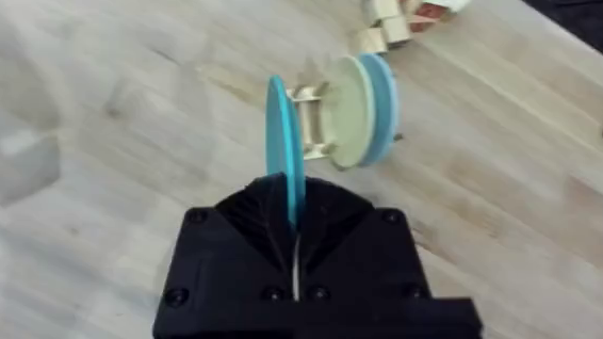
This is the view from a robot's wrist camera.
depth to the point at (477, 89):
20.1 inches
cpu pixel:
No cpu visible
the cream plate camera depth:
15.8 inches
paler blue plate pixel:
(383, 94)
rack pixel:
(312, 122)
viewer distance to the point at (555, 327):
20.1 inches
